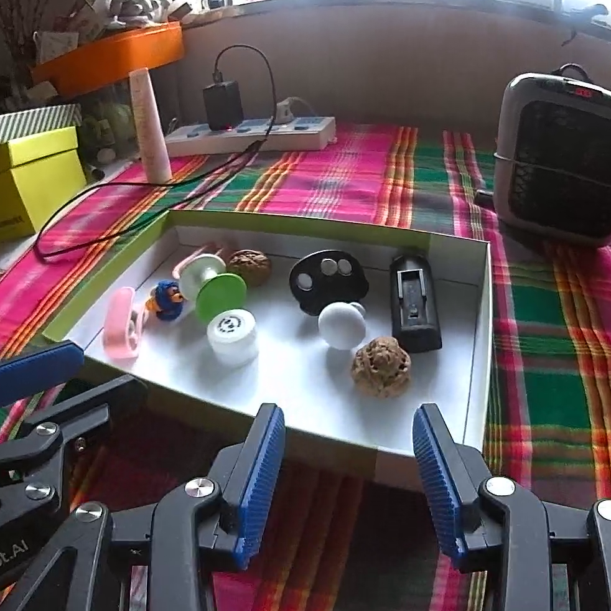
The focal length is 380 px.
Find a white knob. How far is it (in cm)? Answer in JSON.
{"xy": [340, 326], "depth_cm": 19.6}
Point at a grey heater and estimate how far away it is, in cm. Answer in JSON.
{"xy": [569, 150], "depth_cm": 22.4}
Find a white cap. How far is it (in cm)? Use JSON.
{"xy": [233, 337], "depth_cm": 19.2}
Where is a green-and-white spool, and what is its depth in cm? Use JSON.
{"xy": [213, 280], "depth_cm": 20.4}
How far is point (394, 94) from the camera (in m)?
0.532
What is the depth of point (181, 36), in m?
0.513
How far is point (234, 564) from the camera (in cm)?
6.3
